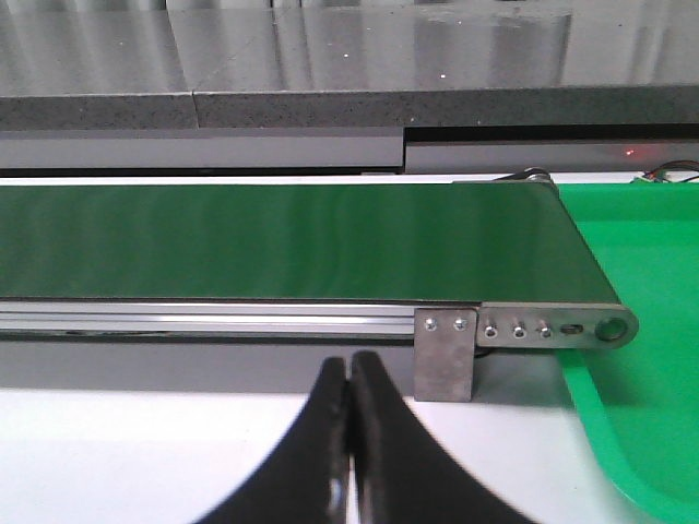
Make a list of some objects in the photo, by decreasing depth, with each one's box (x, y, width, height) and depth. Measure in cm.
1. green conveyor belt: [0, 182, 617, 120]; 33.9 cm
2. green plastic tray: [560, 183, 139, 341]; 31.1 cm

